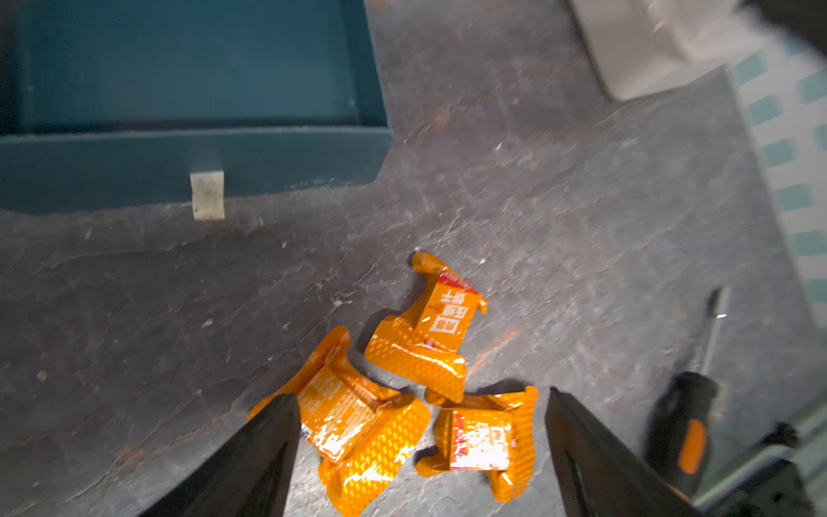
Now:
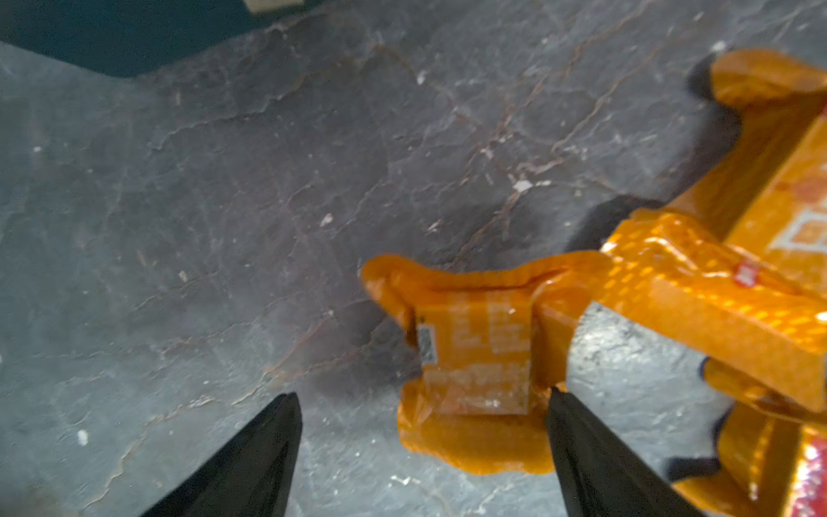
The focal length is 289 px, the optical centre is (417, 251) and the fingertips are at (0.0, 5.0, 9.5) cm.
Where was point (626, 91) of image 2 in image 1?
[384, 262]
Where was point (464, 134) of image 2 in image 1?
[307, 275]
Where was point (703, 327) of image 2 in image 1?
[418, 370]
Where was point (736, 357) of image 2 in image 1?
[433, 385]
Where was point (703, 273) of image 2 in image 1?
[414, 344]
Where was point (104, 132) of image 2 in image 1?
out of view
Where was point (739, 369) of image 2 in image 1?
[436, 391]
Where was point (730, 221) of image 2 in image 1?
[416, 320]
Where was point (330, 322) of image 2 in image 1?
[197, 400]
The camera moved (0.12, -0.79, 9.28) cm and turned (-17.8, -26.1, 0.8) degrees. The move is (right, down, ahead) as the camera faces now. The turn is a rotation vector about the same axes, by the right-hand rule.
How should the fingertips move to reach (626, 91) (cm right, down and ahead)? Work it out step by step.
Same point in image 1: (384, 262)
Lens distortion: small
With the camera's turn undone = (384, 262) rotated by (17.8, 26.1, -0.8) degrees = (522, 166)
Parallax in x = 522 − 626 = -104 px
Pixels from centre = 522 − 417 = 105 px
Depth = (focal length × move right − pixels from centre × move ahead) / parallax = (289 × 0.12 − 105 × 9.28) / (-104) = (34.68 − 974.4) / (-104) = -939.72 / (-104) = 9.0 cm
Right of the camera ≈ 6.5 cm
Down from the camera ≈ -4.7 cm
Offset = (right, down, depth) − fingertips = (6.5, -4.7, 9.0) − (0.0, 5.0, 9.5) = (6.5, -9.7, -0.5) cm
If I closed now, would that point be between the fingertips? no
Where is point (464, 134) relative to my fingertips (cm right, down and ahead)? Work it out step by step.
Same point in image 1: (307, 275)
Lens distortion: small, but non-square pixels can throw off triangulation
Depth by eye ≈ 9.8 cm
Right of the camera ≈ 1.6 cm
Down from the camera ≈ -3.7 cm
Offset = (right, down, depth) − fingertips = (1.6, -3.7, 9.8) − (0.0, 5.0, 9.5) = (1.6, -8.7, 0.3) cm
If I closed now, would that point be between the fingertips? no
